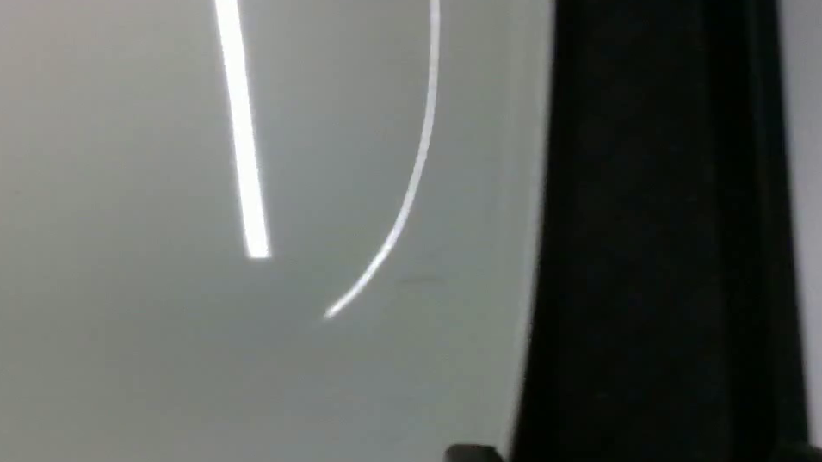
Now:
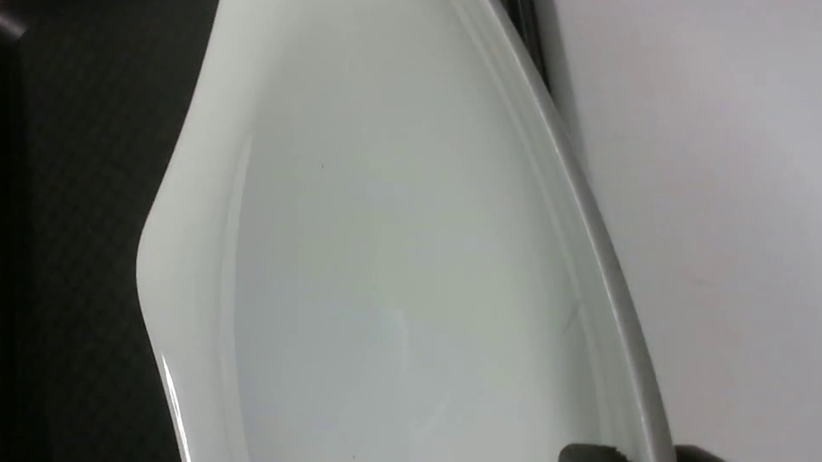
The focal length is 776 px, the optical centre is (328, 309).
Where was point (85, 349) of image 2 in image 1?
out of view
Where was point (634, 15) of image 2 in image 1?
out of view
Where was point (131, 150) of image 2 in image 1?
out of view
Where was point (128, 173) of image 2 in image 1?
out of view
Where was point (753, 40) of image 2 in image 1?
out of view
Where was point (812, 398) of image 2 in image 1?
out of view
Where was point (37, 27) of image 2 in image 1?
out of view
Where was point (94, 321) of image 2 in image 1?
out of view
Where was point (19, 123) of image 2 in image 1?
out of view
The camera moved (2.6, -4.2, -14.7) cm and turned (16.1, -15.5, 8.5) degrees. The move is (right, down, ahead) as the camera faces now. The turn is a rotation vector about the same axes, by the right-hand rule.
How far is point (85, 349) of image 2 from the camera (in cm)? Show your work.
Same point in image 1: out of view, so can't triangulate
Depth by eye ≈ 40.6 cm
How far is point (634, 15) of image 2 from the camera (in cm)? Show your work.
Same point in image 1: out of view, so can't triangulate
Depth by eye ≈ 30.7 cm
